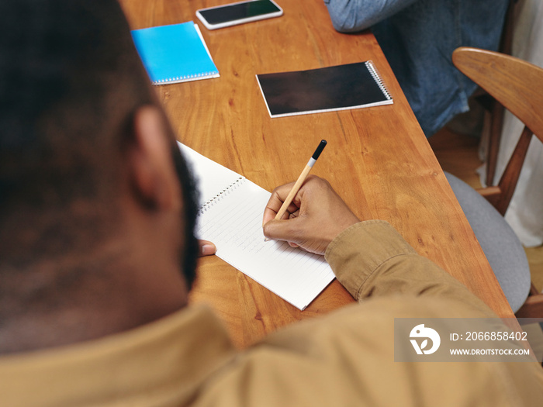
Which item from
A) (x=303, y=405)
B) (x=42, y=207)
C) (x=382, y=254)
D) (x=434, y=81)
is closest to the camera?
(x=42, y=207)

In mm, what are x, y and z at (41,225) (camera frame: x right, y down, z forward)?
(-128, 12, 243)

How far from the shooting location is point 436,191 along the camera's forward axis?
75cm

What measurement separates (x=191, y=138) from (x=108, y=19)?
0.57 metres

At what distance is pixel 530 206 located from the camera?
4.98ft

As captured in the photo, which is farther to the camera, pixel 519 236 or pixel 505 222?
pixel 519 236

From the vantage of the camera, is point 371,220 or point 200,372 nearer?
point 200,372

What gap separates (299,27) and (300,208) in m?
0.62

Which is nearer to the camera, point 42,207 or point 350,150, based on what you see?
point 42,207

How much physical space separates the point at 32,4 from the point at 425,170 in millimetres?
682

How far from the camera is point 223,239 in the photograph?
68cm

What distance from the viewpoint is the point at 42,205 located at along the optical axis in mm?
240

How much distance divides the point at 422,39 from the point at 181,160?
3.74 feet

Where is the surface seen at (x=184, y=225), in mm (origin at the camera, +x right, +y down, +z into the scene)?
(-69, 18, 346)

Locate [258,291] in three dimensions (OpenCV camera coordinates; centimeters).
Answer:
(-2, 12, 62)

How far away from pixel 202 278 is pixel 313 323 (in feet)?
1.01

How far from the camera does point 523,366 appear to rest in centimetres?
43

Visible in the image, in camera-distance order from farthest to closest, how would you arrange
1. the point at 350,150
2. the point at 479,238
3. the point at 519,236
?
the point at 519,236
the point at 479,238
the point at 350,150

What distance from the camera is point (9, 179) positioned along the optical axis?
0.23m

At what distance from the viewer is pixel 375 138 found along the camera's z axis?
0.84m

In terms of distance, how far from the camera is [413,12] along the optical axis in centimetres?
125

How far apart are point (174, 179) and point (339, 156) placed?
54 cm

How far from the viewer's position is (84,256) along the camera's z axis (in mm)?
260
